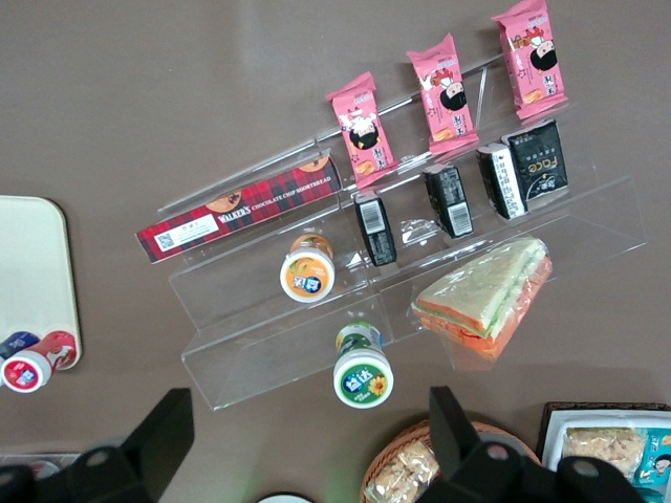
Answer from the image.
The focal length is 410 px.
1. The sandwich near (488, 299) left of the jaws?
No
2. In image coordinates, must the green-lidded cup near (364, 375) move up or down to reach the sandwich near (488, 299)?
Up
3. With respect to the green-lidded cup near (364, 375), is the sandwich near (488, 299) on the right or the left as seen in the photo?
Right
